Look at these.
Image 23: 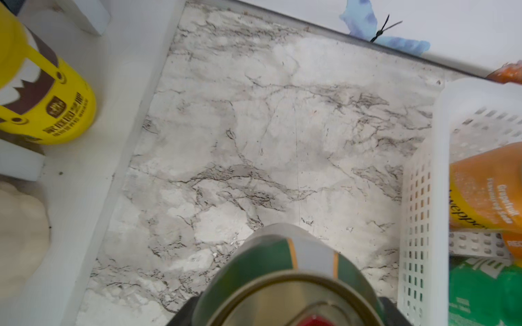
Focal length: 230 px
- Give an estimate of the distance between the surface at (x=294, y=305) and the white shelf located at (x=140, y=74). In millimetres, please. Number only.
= 282
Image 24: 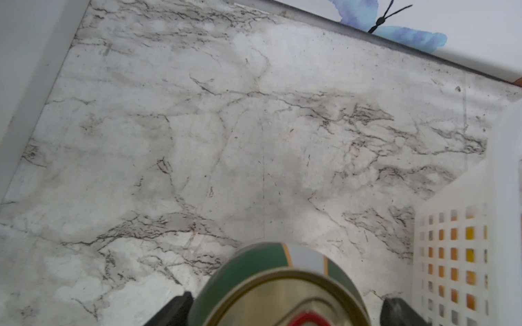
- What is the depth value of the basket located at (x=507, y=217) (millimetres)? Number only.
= 78
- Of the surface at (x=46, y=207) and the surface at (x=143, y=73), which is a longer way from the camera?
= surface at (x=143, y=73)
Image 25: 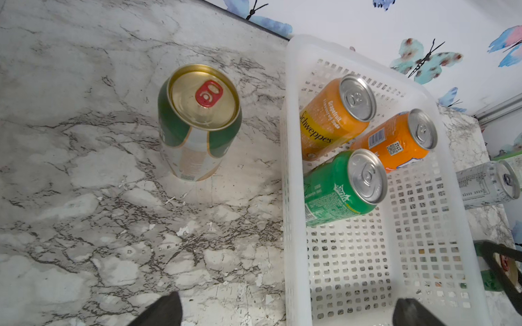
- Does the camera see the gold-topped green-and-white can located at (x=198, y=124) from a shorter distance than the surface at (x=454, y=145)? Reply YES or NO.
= YES
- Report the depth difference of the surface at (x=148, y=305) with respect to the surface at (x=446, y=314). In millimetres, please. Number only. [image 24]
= 43
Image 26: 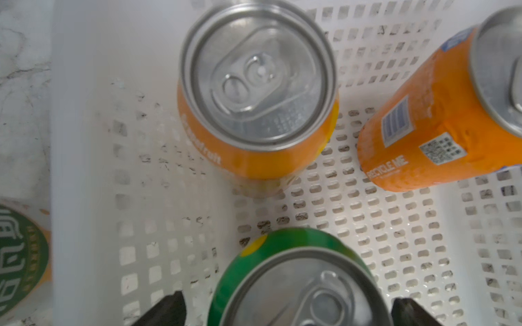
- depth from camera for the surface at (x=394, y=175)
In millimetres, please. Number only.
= 148
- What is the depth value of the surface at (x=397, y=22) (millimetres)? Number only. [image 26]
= 147
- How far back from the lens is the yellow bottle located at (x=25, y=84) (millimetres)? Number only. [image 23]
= 188
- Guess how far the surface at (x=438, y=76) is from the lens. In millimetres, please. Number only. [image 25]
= 485
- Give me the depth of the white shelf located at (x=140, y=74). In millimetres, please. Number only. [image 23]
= 272
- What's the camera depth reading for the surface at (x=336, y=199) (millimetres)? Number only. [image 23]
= 251
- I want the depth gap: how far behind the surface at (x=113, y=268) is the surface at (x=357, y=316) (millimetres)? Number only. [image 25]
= 63
